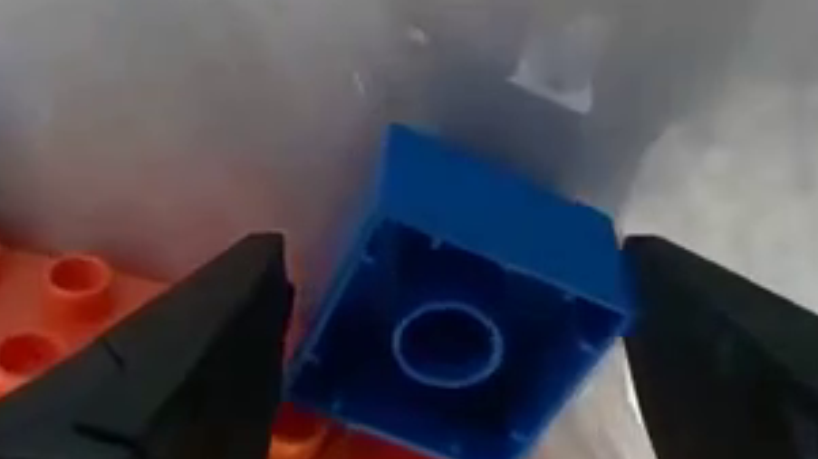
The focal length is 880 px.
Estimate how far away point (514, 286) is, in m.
0.094
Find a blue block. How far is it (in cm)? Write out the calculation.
Position in the image: (476, 308)
Opposite edges: (417, 449), (528, 180)
Size in pixels = √((528 - 417)² + (449 - 180)²) = 291 px
Real size ≈ 3.3 cm
Depth = focal length · real size / size in pixels = 880 · 3.3 / 291 = 10.0 cm
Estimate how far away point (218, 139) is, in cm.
12.0
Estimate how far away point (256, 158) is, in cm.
12.1
